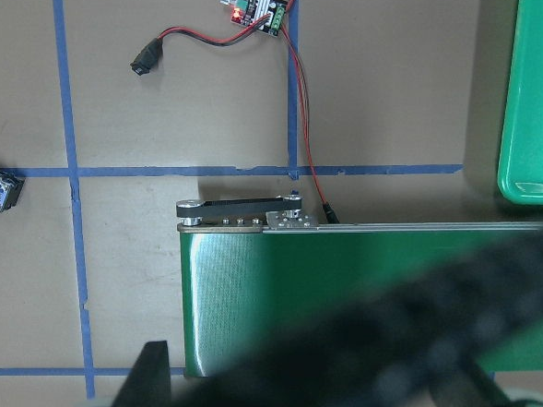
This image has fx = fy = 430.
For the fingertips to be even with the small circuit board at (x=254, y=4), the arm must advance 29.2 cm.
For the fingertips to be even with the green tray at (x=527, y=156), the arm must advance 31.2 cm.
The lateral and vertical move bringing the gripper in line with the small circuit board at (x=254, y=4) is 2.2 cm left and 21.6 cm up.
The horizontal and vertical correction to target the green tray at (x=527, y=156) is 27.2 cm right and 6.4 cm up.
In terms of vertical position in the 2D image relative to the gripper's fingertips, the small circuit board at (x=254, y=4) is further up.
